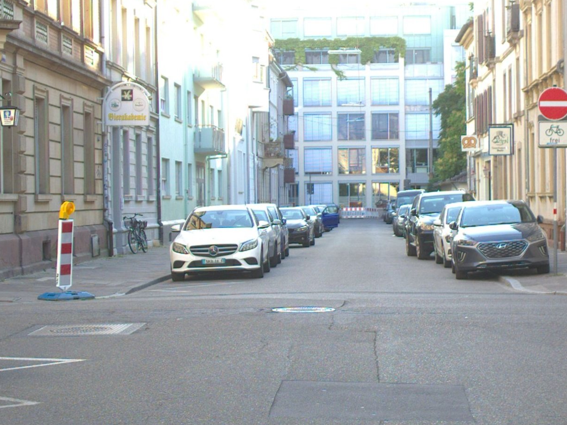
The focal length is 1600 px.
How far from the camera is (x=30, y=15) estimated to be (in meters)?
30.5

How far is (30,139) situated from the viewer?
30677 millimetres

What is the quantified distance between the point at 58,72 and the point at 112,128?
22.4 ft

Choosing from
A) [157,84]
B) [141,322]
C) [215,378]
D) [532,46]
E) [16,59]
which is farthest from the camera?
[532,46]

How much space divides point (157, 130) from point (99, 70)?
1193 centimetres

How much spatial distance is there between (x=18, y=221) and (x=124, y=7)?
13542 millimetres

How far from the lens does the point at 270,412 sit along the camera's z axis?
11.0m

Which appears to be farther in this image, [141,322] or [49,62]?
[49,62]

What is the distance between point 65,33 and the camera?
34754 mm

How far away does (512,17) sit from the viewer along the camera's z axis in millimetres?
61148

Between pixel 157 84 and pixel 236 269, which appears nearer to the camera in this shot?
pixel 236 269

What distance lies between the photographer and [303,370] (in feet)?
43.5

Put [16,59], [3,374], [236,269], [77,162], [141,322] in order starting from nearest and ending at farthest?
[3,374] → [141,322] → [16,59] → [236,269] → [77,162]

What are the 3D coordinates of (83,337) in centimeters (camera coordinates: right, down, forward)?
(-212, 132, 1692)

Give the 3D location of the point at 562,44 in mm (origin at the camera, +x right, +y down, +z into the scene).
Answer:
(7864, -4706, 45007)

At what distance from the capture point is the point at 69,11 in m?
35.0

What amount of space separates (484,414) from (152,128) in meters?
36.9

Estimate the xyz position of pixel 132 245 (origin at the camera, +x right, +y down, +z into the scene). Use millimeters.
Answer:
(-4085, 871, 43149)

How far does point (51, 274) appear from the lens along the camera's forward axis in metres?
31.2

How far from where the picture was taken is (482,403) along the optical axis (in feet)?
37.7

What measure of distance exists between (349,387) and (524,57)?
46.3m

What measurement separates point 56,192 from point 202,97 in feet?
92.8

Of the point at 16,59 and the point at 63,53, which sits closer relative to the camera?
the point at 16,59
